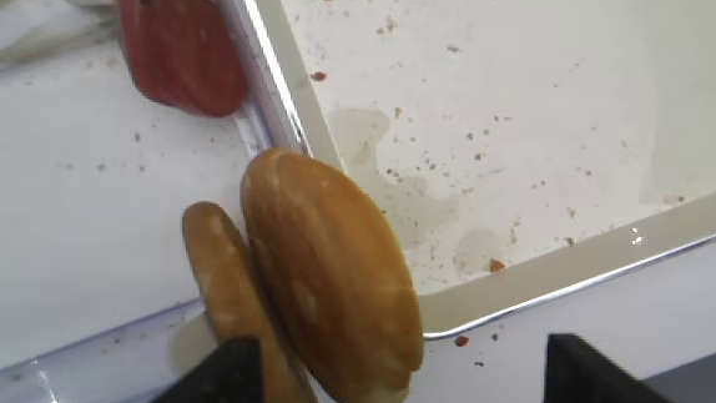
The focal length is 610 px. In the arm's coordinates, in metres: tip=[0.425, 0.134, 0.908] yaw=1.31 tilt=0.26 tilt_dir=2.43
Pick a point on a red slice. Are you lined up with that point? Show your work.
Red slice: at (176, 29)
Where the gripper would land: (384, 320)
Offset right in the picture ≈ -0.057 m
Offset up in the picture ≈ 0.081 m
Picture right, in the arm's axes = (cos(yaw), sin(yaw)) = (cos(1.31), sin(1.31)) = (0.258, 0.966)
Picture up, in the arm's axes = (-sin(yaw), cos(yaw)) = (-0.966, 0.258)
Move = offset right * picture right + offset up * picture up = -0.057 * (0.258, 0.966) + 0.081 * (-0.966, 0.258) = (-0.093, -0.034) m
New position = tip + move = (0.425, 0.134) + (-0.093, -0.034) = (0.332, 0.100) m
Length of the move = sqrt((-0.093)^2 + (-0.034)^2) = 0.099 m
Lined up (within 0.02 m)? 0.099 >= 0.02, so no
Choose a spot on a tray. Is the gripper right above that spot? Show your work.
Tray: at (599, 261)
Where the gripper would land: (384, 320)
Offset right in the picture ≈ 0.093 m
Offset up in the picture ≈ 0.001 m
Picture right, in the arm's axes = (cos(yaw), sin(yaw)) = (cos(1.31), sin(1.31)) = (0.258, 0.966)
Picture up, in the arm's axes = (-sin(yaw), cos(yaw)) = (-0.966, 0.258)
Move = offset right * picture right + offset up * picture up = 0.093 * (0.258, 0.966) + 0.001 * (-0.966, 0.258) = (0.023, 0.090) m
New position = tip + move = (0.425, 0.134) + (0.023, 0.090) = (0.448, 0.224) m
Length of the move = sqrt(0.023^2 + 0.090^2) = 0.093 m
Lined up (within 0.02 m)? 0.093 >= 0.02, so no
